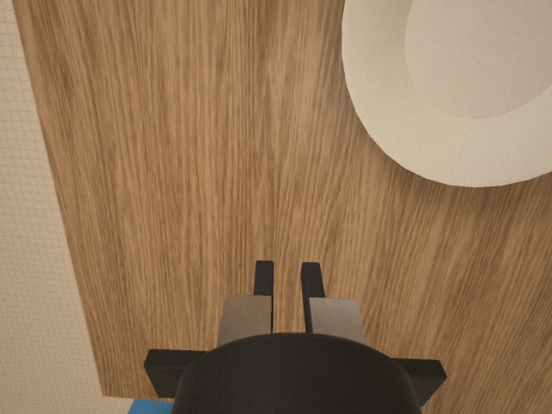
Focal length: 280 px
Input: How far off is point x=334, y=147 from whoever took this picture? Roughly is fine.
Output: 162 mm.
Input: Which is nearer to the camera, would you say: point x=422, y=269 or point x=505, y=11?
Output: Point x=505, y=11.
Input: Camera-wise, the plate located at x=489, y=83 or point x=177, y=242, which is closer?
Output: The plate located at x=489, y=83.
Input: Distance of point x=140, y=90 from the lens? Roughly is fine.
Output: 155 mm.
Input: Of point x=341, y=207 and point x=159, y=292, which is a longer way from the camera?
Output: Point x=159, y=292.
Input: What is the true 3D distance from point x=341, y=207 to point x=140, y=90? Roughly is fine.
Output: 134 mm.
